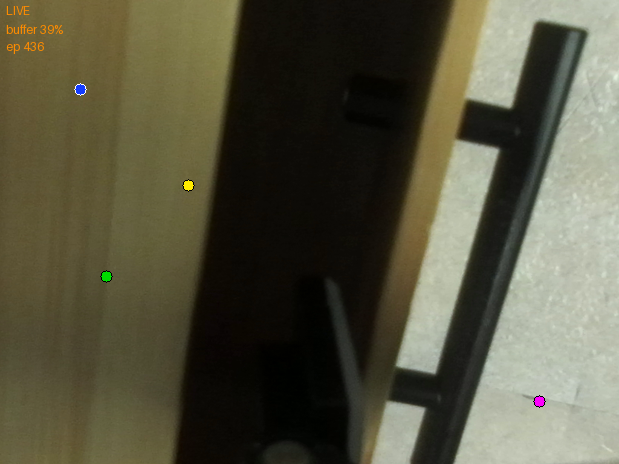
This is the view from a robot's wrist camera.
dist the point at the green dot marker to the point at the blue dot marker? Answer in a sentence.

The straight-line distance between the point at the green dot marker and the point at the blue dot marker is 1.2 inches.

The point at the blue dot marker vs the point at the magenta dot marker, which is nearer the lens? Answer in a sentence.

When the point at the blue dot marker and the point at the magenta dot marker are compared by distance to the camera, the closer is the point at the blue dot marker.

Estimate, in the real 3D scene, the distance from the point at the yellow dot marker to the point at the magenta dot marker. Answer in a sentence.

distance from the point at the yellow dot marker to the point at the magenta dot marker is roughly 8.9 inches

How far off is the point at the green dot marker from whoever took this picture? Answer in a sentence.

From the viewpoint of this photo, the point at the green dot marker is 5.4 inches away.

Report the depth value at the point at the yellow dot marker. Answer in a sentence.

The point at the yellow dot marker appears at a camera distance of 5.1 inches.

